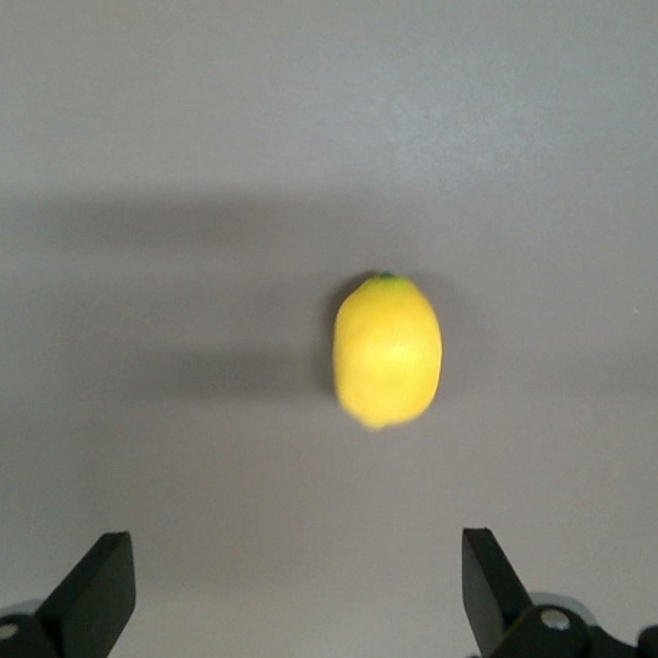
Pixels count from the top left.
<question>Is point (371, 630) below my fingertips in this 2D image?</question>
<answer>yes</answer>
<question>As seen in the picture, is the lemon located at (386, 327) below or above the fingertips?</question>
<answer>above</answer>
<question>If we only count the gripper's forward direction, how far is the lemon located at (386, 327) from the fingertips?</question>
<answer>approx. 13 cm</answer>
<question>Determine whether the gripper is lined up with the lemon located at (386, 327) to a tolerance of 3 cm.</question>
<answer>no</answer>
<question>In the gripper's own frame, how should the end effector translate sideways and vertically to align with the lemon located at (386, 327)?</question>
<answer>right: 4 cm; up: 5 cm</answer>
